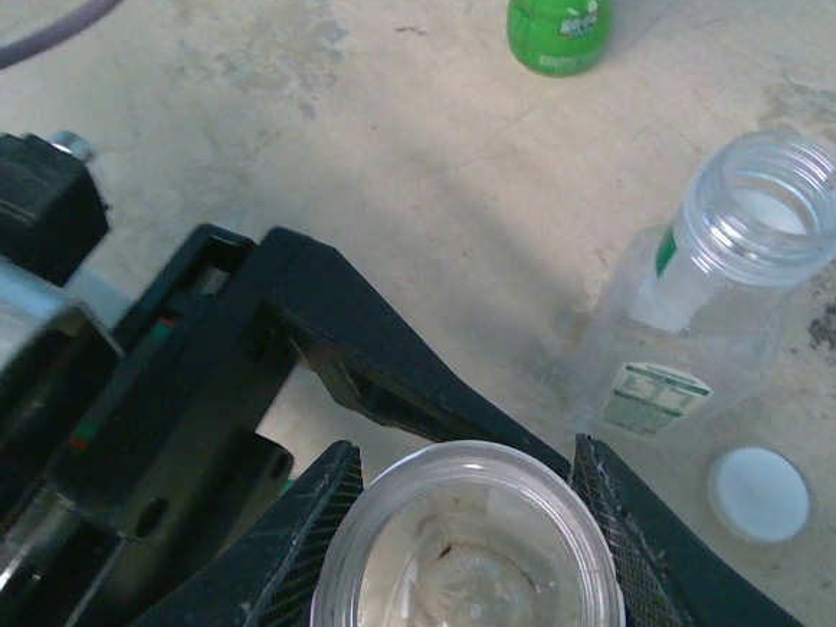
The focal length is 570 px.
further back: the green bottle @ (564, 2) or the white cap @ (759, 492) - the green bottle
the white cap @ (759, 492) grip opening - 1.6 inches
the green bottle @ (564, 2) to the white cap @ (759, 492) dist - 11.1 inches
